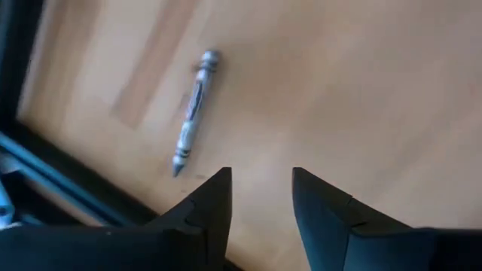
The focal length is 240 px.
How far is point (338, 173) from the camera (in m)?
0.156
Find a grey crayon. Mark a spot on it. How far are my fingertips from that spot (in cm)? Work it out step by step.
Where the fingertips would meet: pixel (265, 180), depth ≈ 11.0 cm
Grey crayon: pixel (193, 112), depth ≈ 16.1 cm
Forward = object depth − fingertip depth = 16.1 − 11.0 = 5.1 cm
Right of the fingertips ≈ -4.2 cm
Down from the fingertips ≈ -3.5 cm
Total distance = √(forward² + right² + down²) = √(5.1² + (-4.2)² + (-3.5)²) = 7.5 cm
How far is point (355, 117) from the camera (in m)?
0.144
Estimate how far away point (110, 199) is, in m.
0.186
